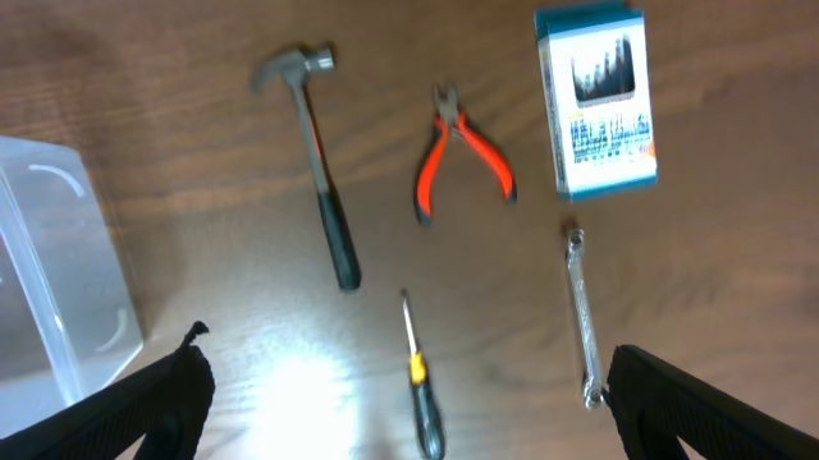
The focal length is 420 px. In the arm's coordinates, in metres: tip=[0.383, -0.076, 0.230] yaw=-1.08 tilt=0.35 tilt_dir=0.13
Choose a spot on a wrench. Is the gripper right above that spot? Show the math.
Wrench: at (593, 369)
Going straight down, the gripper lands at: (368, 241)
Offset right in the image ≈ 0.199 m
Offset up in the image ≈ -0.116 m
Image right, in the arm's axes = (cos(yaw), sin(yaw)) = (cos(-1.08), sin(-1.08)) = (0.471, -0.882)
Image up, in the arm's axes = (-sin(yaw), cos(yaw)) = (0.882, 0.471)
Move = offset right × image right + offset up × image up = 0.199 × (0.471, -0.882) + (-0.116) × (0.882, 0.471) = (-0.009, -0.230) m
Goal = tip + move = (0.383, -0.076) + (-0.009, -0.230) = (0.374, -0.306) m
Length of the move = √((-0.009)² + (-0.230)²) = 0.230 m
Lined up (within 0.02 m)? 0.230 ≥ 0.02, so no
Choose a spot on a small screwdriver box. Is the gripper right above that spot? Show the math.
Small screwdriver box: at (590, 33)
Going straight down, the gripper lands at: (368, 241)
Offset right in the image ≈ 0.163 m
Offset up in the image ≈ 0.159 m
Image right, in the arm's axes = (cos(yaw), sin(yaw)) = (cos(-1.08), sin(-1.08)) = (0.471, -0.882)
Image up, in the arm's axes = (-sin(yaw), cos(yaw)) = (0.882, 0.471)
Move = offset right × image right + offset up × image up = 0.163 × (0.471, -0.882) + 0.159 × (0.882, 0.471) = (0.217, -0.069) m
Goal = tip + move = (0.383, -0.076) + (0.217, -0.069) = (0.600, -0.145) m
Length of the move = √(0.217² + (-0.069)²) = 0.228 m
Lined up (within 0.02 m)? 0.228 ≥ 0.02, so no
